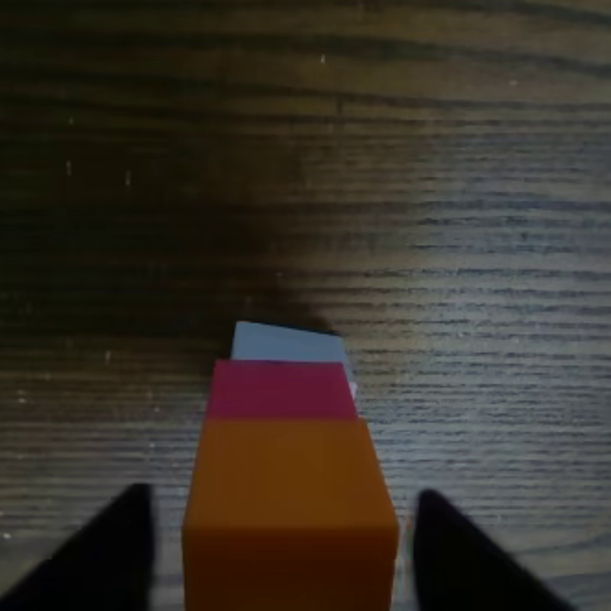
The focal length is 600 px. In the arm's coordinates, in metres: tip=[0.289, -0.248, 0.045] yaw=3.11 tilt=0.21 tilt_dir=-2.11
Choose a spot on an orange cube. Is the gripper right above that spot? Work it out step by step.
Orange cube: at (290, 532)
Where the gripper would land: (267, 386)
Error right in the image ≈ 0.000 m
Error up in the image ≈ 0.017 m, after correcting for the viewing angle (in raw pixels, the point is below the landing spot)
Image right, in the arm's axes = (cos(yaw), sin(yaw)) = (cos(3.11), sin(3.11)) = (-1.000, 0.032)
Image up, in the arm's axes = (-sin(yaw), cos(yaw)) = (-0.032, -1.000)
Move = error right × image right + error up × image up = 0.000 × (-1.000, 0.032) + 0.017 × (-0.032, -1.000) = (-0.001, -0.017) m
Target = tip + move = (0.289, -0.248) + (-0.001, -0.017) = (0.288, -0.265) m
Distance to move = √((-0.001)² + (-0.017)²) = 0.017 m
Lined up (within 0.02 m)? 0.017 < 0.02, so yes
